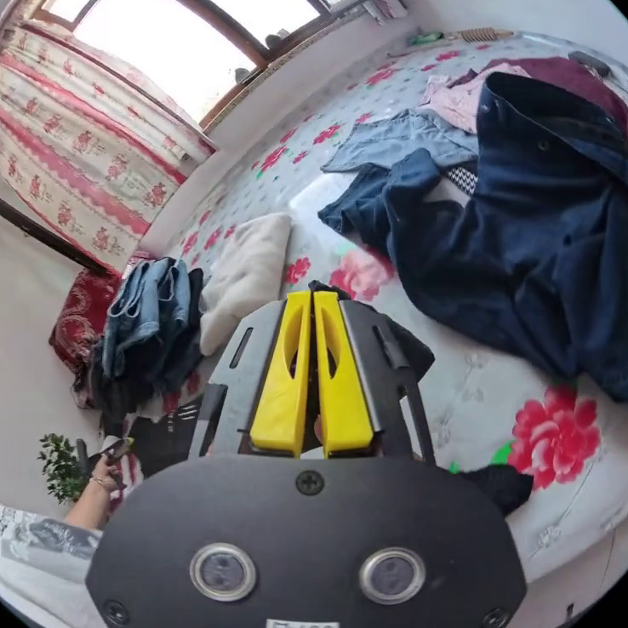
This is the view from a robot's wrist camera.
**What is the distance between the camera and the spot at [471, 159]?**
36.4 cm.

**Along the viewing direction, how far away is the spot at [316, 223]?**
65.5 cm.

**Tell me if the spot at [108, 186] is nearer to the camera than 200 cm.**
Yes.

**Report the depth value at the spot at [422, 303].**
34.3 cm.

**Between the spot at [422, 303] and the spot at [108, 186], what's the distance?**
183.0 cm.

